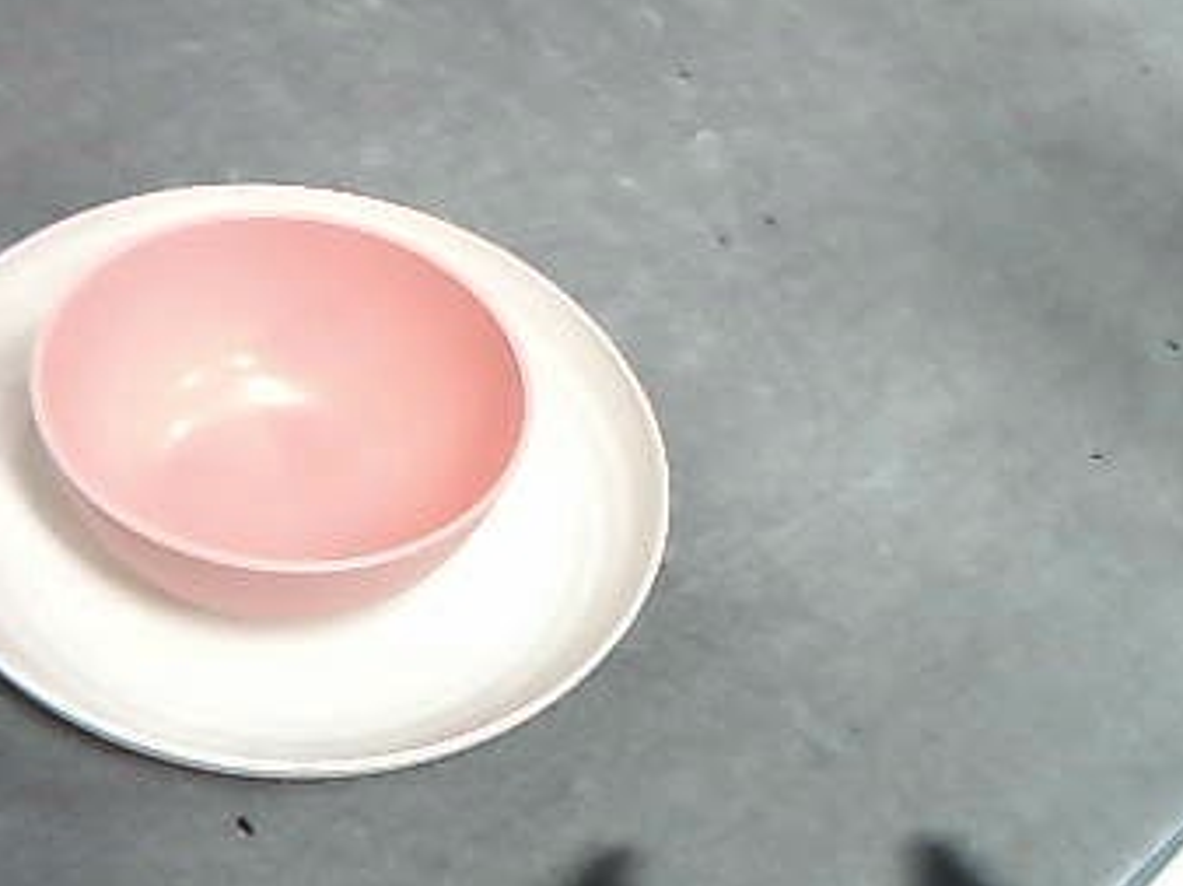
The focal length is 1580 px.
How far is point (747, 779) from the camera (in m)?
0.44
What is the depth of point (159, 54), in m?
0.55
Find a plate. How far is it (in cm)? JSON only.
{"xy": [407, 681], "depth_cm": 42.2}
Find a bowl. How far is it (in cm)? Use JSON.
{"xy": [281, 407], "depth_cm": 46.7}
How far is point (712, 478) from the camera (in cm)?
50.3
